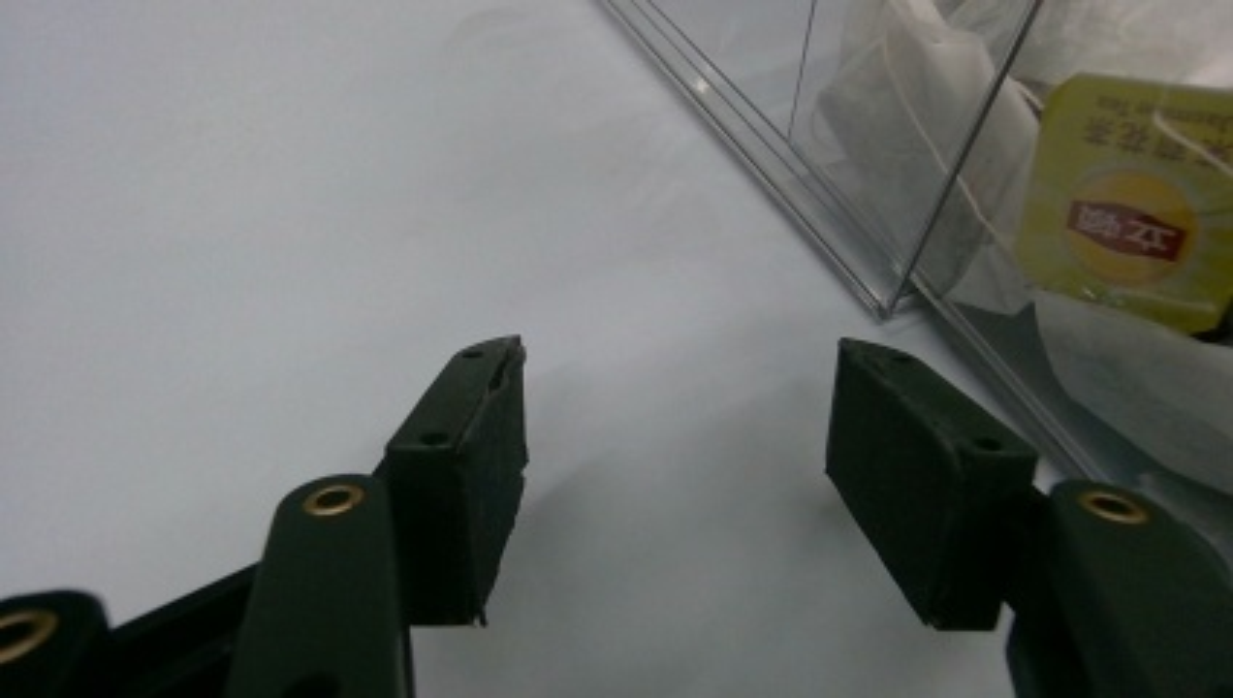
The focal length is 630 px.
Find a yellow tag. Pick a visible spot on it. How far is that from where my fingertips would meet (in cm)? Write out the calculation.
Where the fingertips would meet: pixel (670, 391), depth ≈ 11.4 cm
Yellow tag: pixel (1123, 245), depth ≈ 8.6 cm
Forward = object depth - fingertip depth = 8.6 - 11.4 = -2.8 cm
Right of the fingertips ≈ 6.0 cm
Down from the fingertips ≈ -2.2 cm
Distance = √(forward² + right² + down²) = √((-2.8)² + 6.0² + (-2.2)²) = 7.0 cm
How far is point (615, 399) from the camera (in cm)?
12.6
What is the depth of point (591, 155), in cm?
16.8
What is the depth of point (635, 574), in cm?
10.7
